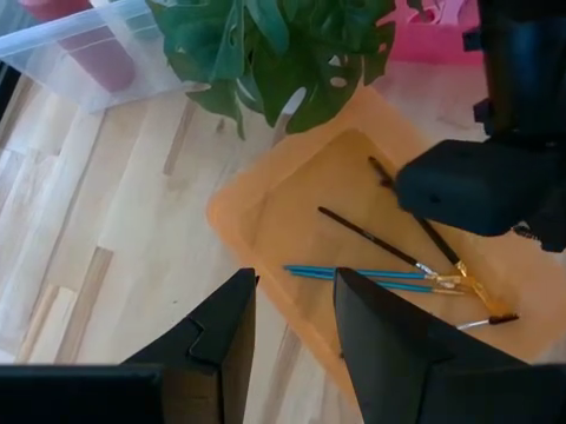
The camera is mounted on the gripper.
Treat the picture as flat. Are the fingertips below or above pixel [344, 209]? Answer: below
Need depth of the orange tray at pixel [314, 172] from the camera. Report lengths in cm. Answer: 39.4
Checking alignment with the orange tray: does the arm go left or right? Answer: right
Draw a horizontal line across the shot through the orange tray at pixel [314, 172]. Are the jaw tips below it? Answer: yes
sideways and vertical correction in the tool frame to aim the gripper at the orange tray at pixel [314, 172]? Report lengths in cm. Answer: right by 4.3 and down by 3.8
